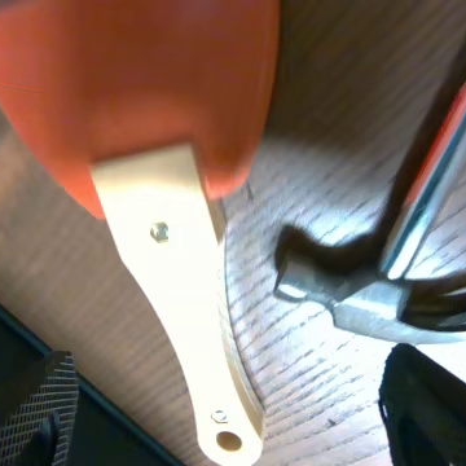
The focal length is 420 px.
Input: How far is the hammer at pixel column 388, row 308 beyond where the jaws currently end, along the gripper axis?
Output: 3.7 cm.
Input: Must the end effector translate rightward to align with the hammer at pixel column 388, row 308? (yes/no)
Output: Yes.
